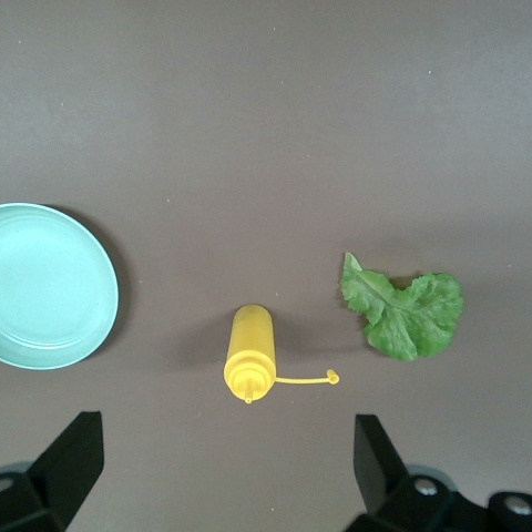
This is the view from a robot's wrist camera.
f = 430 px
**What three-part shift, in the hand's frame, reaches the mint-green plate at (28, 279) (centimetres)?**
left by 26; up by 1; forward by 34

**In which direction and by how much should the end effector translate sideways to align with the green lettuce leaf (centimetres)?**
right by 20

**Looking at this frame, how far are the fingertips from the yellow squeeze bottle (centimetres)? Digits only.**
22

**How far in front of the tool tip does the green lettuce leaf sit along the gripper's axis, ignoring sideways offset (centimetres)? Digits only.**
35

